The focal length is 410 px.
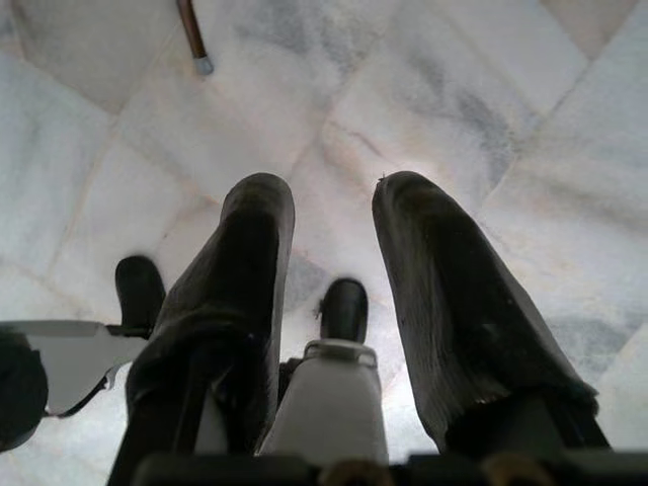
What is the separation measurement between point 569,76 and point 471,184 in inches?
9.22

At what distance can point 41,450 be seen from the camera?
0.655m

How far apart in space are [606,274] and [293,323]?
51.6 cm

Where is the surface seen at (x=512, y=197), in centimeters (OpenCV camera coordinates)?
(30.9, -6.1, 64.2)

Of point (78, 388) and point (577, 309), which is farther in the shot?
point (577, 309)

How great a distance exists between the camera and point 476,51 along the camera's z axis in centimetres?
64.6

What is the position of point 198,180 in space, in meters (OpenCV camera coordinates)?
(-0.192, -0.088, 0.638)

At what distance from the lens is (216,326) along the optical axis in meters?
0.078

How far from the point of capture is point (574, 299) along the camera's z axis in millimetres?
648

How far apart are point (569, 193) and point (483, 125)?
17.9 centimetres

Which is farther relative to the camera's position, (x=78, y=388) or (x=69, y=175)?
(x=69, y=175)

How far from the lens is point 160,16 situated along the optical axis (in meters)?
0.646

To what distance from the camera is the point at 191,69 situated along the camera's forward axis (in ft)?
2.079

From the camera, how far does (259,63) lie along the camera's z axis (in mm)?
637

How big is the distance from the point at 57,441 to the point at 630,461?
0.822m

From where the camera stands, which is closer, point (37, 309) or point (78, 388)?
point (78, 388)

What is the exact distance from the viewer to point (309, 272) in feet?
2.106

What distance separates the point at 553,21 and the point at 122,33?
69.6 centimetres

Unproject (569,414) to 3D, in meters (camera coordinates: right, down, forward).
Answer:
(0.043, 0.031, 0.069)

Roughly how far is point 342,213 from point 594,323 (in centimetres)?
45.2

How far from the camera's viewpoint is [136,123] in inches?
24.96
